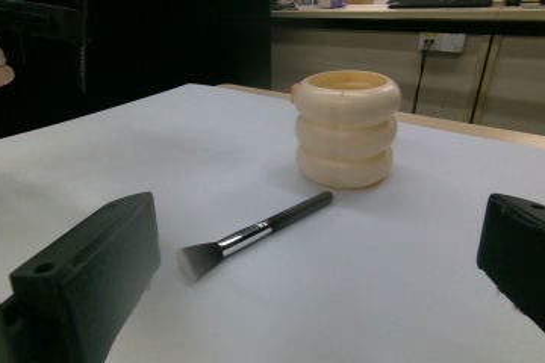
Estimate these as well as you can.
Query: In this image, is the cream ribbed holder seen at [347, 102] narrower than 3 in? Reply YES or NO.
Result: NO
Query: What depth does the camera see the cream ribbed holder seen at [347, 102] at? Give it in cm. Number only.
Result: 28.0
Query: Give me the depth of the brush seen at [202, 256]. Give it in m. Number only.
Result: 0.240
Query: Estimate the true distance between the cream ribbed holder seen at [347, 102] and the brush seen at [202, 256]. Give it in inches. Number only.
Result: 6.8
